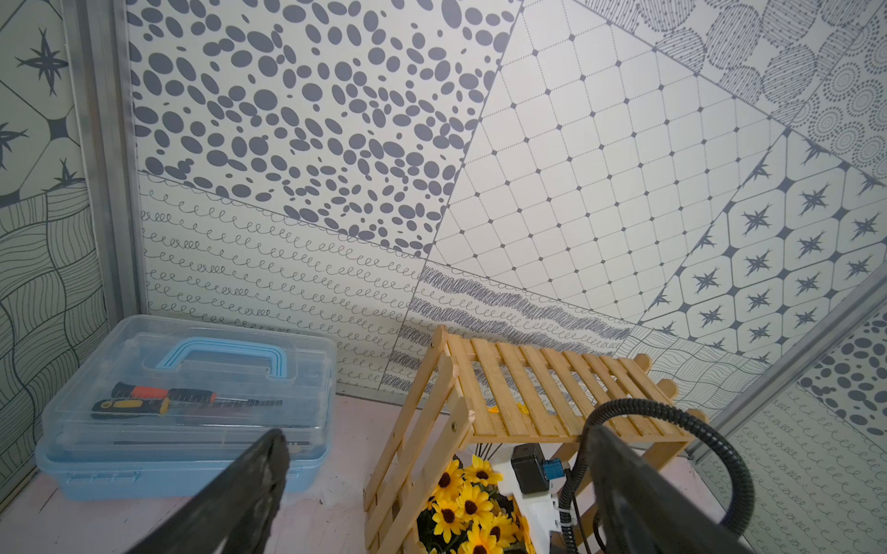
What's the distance between the gripper's fingertips and the toolbox at x=180, y=389 in metres? Number only.
0.406
Right or left: which way to slide the gripper toward the sunflower at x=485, y=476?
right
The sunflower at x=485, y=476: how far in front of the fingers, along the direction the hand points in metres? Number only.
0.130
Need the vertical delta between the gripper's pointing axis and the sunflower at x=485, y=476 in end-effector coordinates. Measure in metres.
down by 0.229
